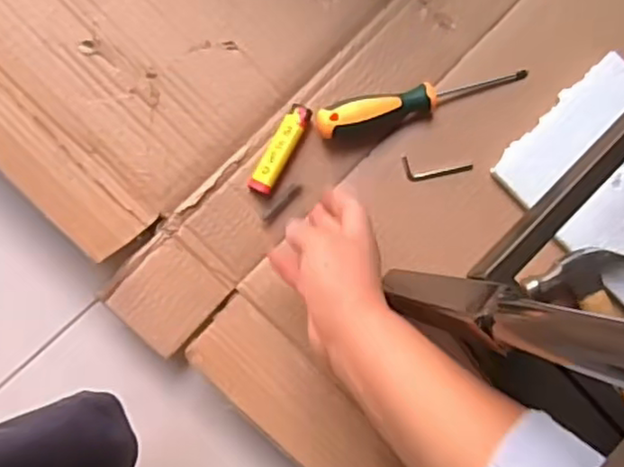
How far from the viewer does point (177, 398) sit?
0.560 meters

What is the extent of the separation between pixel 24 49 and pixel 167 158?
0.139m

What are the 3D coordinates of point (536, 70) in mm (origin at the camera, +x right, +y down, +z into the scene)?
(201, -146, 581)

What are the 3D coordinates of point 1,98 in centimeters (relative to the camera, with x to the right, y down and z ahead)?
(-23.7, -10.4, 51.8)

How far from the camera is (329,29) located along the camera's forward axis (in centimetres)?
56.1

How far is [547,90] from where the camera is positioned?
0.579 meters

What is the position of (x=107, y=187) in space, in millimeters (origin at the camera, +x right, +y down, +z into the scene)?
(-161, -37, 534)

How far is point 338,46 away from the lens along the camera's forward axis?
562 mm

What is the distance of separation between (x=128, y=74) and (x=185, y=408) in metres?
0.277

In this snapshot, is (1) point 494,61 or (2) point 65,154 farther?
(1) point 494,61

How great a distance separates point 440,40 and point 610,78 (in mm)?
154

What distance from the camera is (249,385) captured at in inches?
20.82

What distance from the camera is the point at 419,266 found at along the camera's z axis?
55.5cm

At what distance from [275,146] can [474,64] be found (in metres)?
0.193

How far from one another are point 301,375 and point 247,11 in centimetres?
30.6

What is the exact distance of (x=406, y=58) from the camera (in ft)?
1.870

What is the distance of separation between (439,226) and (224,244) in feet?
0.597

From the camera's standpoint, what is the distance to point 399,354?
14.59 inches

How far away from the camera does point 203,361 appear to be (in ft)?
1.663
